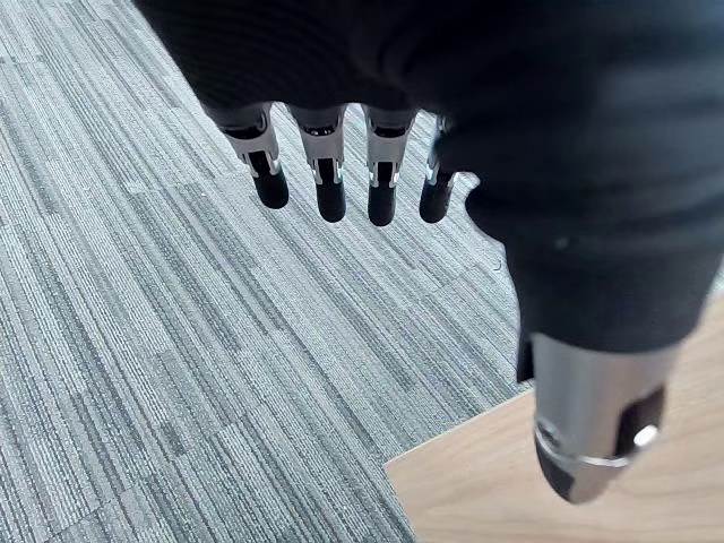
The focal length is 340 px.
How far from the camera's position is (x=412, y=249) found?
0.841m

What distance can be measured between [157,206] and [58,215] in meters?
0.145

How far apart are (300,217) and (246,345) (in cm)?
33.4

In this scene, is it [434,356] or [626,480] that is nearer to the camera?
[626,480]

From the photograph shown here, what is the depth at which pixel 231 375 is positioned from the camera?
1.690 ft

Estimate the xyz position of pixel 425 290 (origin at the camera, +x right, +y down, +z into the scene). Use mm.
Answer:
(124, 18, 776)

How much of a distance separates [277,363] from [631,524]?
46.3cm

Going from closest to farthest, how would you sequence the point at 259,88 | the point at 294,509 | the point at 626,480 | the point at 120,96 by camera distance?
the point at 259,88 < the point at 626,480 < the point at 294,509 < the point at 120,96

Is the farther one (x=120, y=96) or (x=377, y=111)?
(x=120, y=96)

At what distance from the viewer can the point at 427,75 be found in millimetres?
49

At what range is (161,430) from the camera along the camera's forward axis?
0.446 meters

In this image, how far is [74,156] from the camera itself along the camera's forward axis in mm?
649

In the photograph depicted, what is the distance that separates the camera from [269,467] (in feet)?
1.520

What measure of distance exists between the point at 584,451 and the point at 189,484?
19.45 inches

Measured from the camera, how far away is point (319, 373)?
568mm

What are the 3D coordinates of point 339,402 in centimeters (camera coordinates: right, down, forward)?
(-5.0, 19.3, 55.2)

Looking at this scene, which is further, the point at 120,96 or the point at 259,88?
the point at 120,96

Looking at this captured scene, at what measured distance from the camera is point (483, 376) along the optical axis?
690mm

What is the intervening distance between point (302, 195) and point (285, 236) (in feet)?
0.480

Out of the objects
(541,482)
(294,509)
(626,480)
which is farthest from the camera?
(294,509)

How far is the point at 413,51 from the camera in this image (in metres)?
0.048

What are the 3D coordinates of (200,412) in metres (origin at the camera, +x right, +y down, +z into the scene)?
(-0.234, 0.179, 0.473)

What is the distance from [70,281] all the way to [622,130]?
2.204 feet
